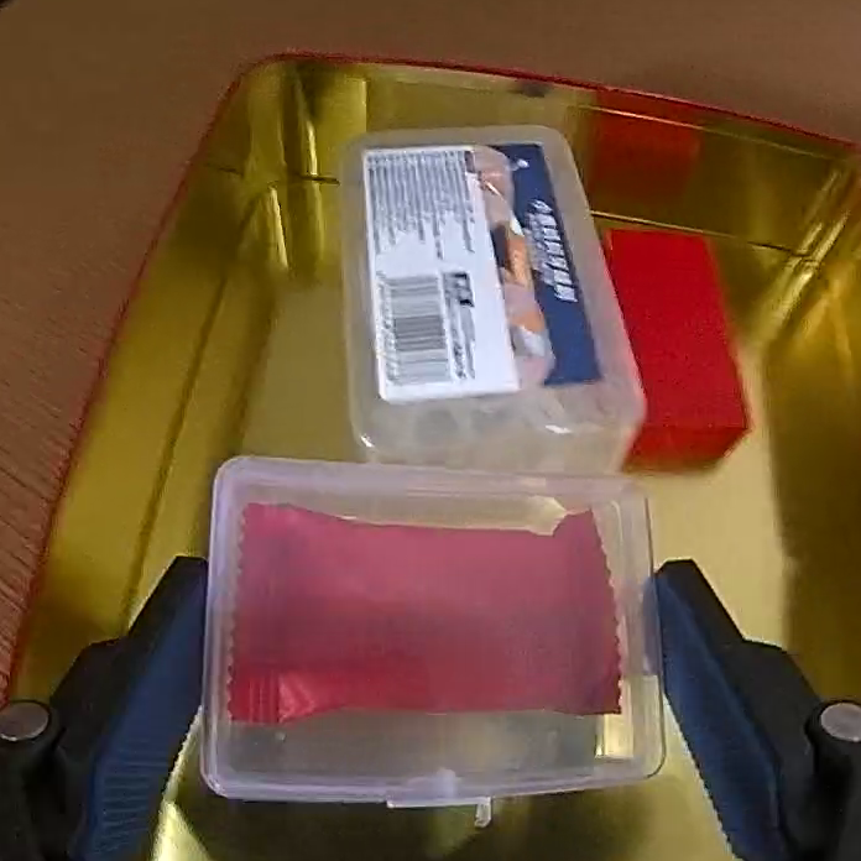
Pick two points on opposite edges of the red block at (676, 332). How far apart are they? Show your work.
Real size ≈ 6.4 cm
Edge pixels: (665, 230), (692, 470)
Size in the image = √((692 - 665)² + (470 - 230)²) = 242 px
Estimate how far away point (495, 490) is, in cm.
11.2
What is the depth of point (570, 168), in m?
0.184
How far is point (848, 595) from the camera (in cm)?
16.6
